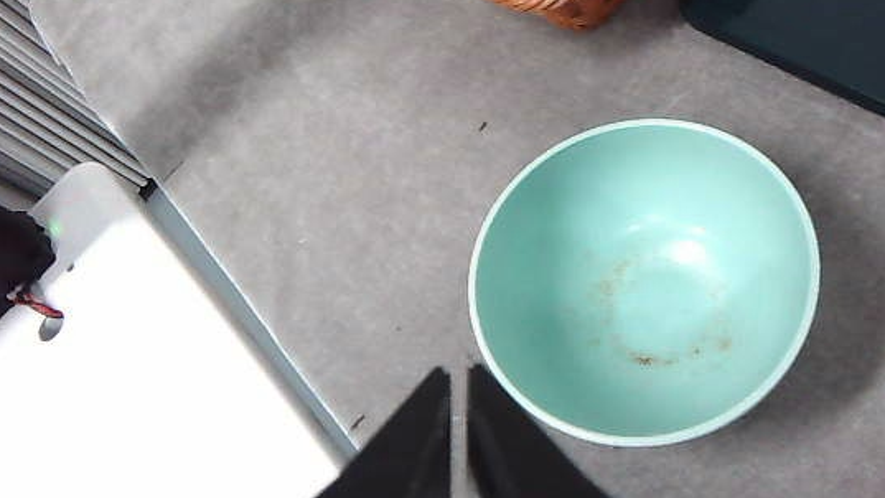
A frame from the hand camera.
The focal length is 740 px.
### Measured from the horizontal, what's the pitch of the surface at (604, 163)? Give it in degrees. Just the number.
71

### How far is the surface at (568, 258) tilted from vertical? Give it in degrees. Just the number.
31

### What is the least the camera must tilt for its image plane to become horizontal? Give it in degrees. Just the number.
34

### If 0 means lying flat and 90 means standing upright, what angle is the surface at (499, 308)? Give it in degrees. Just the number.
74

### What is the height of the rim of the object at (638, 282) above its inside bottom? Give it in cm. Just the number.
5.3

